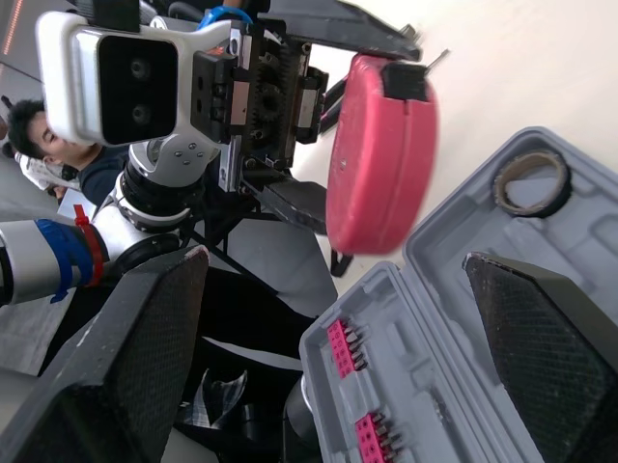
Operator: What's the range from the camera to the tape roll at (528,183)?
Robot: ~9.0 in
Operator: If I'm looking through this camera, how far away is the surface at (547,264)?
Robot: ~7.8 in
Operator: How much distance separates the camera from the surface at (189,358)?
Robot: ~3.4 in
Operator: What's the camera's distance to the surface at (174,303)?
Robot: ~3.0 in
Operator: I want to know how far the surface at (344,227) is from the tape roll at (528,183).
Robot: ~7.6 in
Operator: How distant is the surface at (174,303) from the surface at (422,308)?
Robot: ~7.9 in
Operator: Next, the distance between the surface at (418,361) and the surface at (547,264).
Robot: ~4.0 in
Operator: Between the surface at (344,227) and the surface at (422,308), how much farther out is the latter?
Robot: ~6.2 in
